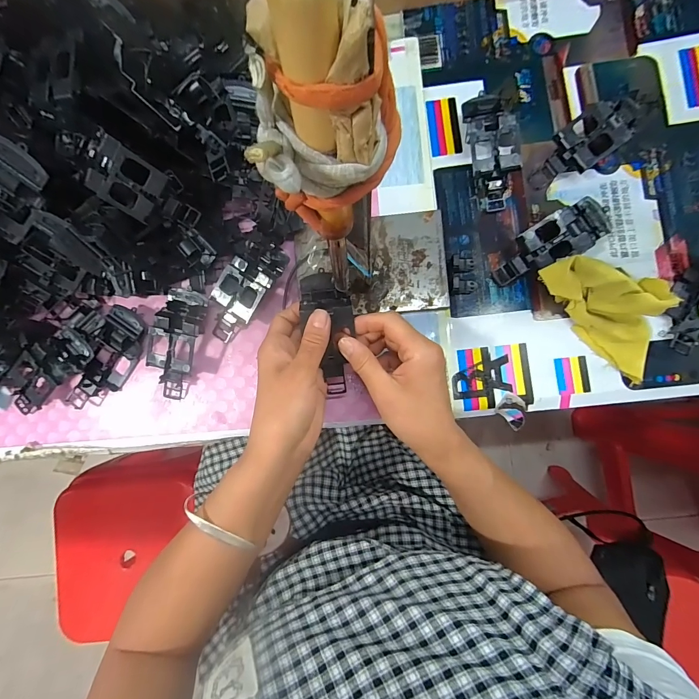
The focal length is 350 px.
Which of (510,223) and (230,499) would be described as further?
(510,223)

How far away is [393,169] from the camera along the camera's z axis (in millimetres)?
378

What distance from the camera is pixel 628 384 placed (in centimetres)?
34.5

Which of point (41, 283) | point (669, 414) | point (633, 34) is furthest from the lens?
point (669, 414)

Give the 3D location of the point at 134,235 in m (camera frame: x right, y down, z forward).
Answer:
(-0.191, -0.100, 0.315)

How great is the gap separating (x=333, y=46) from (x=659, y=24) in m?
0.48

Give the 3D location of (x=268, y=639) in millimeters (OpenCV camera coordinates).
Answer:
(-57, 203, 240)

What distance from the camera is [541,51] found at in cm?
37.9

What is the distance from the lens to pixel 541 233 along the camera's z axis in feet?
1.10

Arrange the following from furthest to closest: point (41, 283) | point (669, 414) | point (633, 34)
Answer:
point (669, 414) > point (633, 34) > point (41, 283)

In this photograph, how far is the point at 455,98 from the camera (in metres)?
0.38

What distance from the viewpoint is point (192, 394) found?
0.36 meters

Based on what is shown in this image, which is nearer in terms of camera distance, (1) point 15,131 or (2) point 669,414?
(1) point 15,131

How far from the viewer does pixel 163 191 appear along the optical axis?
0.30 metres

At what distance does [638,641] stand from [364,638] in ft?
0.62

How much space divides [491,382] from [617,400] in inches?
4.79

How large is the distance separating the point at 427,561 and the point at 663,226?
1.277 feet

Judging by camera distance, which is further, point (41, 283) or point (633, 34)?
point (633, 34)

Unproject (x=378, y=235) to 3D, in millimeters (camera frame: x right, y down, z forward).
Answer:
(29, -114, 361)

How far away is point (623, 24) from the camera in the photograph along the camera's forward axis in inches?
14.76

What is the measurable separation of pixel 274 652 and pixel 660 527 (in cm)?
123.2

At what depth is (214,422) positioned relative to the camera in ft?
1.21

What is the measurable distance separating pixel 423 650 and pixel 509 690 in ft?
0.16
